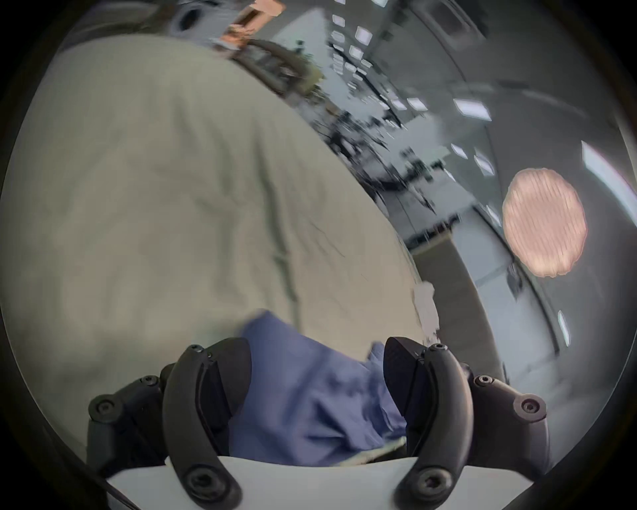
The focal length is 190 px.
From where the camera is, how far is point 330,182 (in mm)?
577

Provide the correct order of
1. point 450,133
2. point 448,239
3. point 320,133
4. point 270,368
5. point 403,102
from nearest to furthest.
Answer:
1. point 270,368
2. point 448,239
3. point 320,133
4. point 450,133
5. point 403,102

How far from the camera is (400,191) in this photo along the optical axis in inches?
104.00

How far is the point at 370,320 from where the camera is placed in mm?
372

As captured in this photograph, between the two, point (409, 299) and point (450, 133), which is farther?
point (450, 133)

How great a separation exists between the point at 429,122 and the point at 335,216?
6.654 m

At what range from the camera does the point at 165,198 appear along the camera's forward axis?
14.0 centimetres

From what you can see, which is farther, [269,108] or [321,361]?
[269,108]

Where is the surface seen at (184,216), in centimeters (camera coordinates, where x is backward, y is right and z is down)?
(-15.4, -13.3, -3.8)

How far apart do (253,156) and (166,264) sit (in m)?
0.254

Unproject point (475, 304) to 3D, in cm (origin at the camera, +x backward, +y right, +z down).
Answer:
(-84.9, 94.3, 29.4)

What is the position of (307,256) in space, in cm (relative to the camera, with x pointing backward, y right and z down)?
(-29.1, -1.9, 0.1)

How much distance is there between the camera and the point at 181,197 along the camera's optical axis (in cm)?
15.7

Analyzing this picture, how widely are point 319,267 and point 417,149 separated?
654.6cm

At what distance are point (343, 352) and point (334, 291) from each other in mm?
101

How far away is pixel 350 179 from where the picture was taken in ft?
2.903

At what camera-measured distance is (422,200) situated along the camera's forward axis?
2.511 metres

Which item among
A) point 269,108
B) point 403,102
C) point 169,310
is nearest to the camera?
point 169,310

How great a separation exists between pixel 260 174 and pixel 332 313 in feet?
0.830

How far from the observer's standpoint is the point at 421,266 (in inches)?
50.99

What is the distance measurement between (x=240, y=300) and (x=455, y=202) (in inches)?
139.83

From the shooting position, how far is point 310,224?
34.6 centimetres

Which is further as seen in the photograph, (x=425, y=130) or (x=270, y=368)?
(x=425, y=130)
